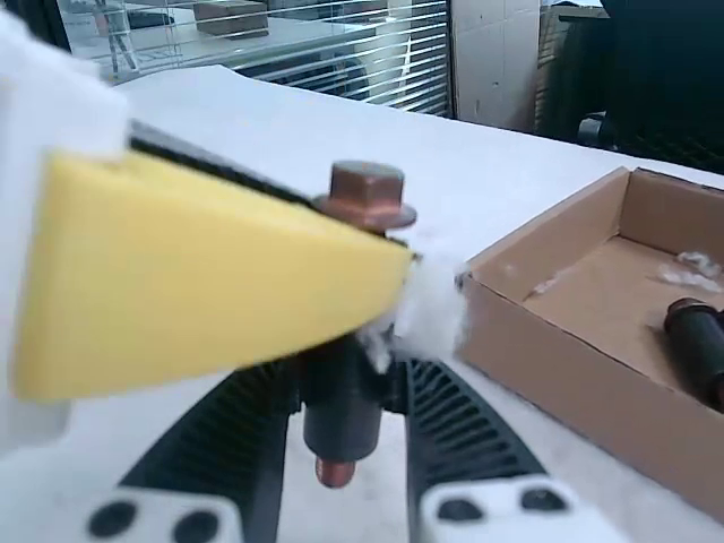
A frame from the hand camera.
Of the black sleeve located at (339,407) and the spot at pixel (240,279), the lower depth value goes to the spot at pixel (240,279).
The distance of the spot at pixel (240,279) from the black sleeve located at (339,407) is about 5.9cm.
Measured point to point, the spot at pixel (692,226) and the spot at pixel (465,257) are 11.7cm apart.
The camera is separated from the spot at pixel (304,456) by 18.0cm.
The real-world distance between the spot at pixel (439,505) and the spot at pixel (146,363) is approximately 4.7cm.
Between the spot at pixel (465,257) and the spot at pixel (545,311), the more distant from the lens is the spot at pixel (465,257).
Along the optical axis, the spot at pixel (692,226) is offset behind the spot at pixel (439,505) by 19.0cm.
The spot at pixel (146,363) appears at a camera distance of 6.1cm.
